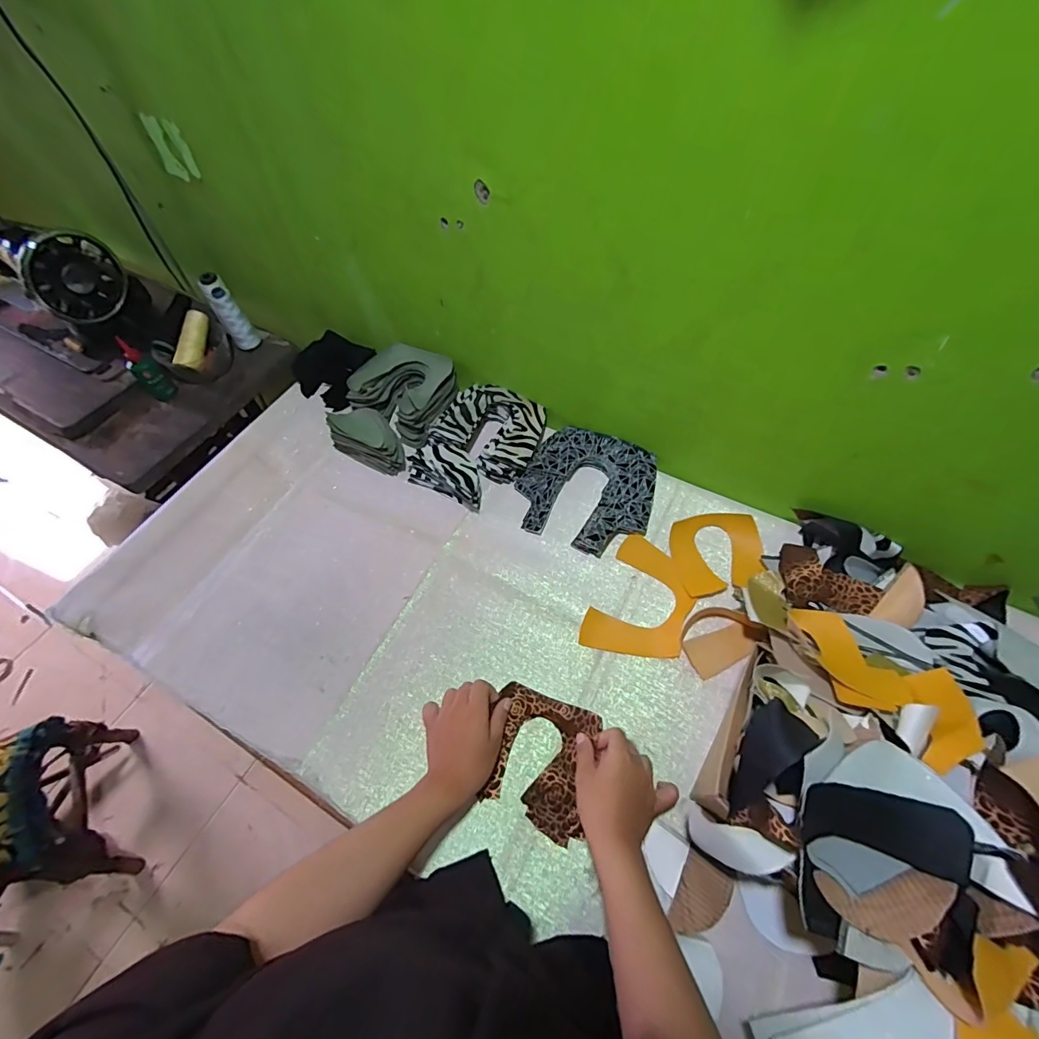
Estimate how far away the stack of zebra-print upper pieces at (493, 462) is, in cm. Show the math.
Opposite edges: (515, 393), (441, 494)
Actual size: about 19.4 cm
Size in the image = sqrt((515 - 441)^2 + (494 - 393)^2) = 125 px
Focal length: about 480 px
Distance from the camera = focal length * actual size / size in the image = 480 * 19.4 / 125 = 74.5 cm
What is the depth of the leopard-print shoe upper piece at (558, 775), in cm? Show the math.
Opposite edges: (579, 707), (553, 842)
Actual size: about 15.5 cm
Size in the image = sqrt((579 - 553)^2 + (842 - 707)^2) = 137 px
Distance from the camera = focal length * actual size / size in the image = 480 * 15.5 / 137 = 54.3 cm
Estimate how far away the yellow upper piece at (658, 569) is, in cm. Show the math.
Opposite edges: (641, 536), (607, 652)
Actual size: about 15.7 cm
Size in the image = sqrt((641 - 607)^2 + (652 - 536)^2) = 121 px
Distance from the camera = focal length * actual size / size in the image = 480 * 15.7 / 121 = 62.3 cm
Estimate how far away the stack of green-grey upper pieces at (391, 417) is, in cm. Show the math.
Opposite edges: (428, 351), (354, 460)
Actual size: about 21.6 cm
Size in the image = sqrt((428 - 354)^2 + (460 - 351)^2) = 132 px
Distance from the camera = focal length * actual size / size in the image = 480 * 21.6 / 132 = 78.5 cm
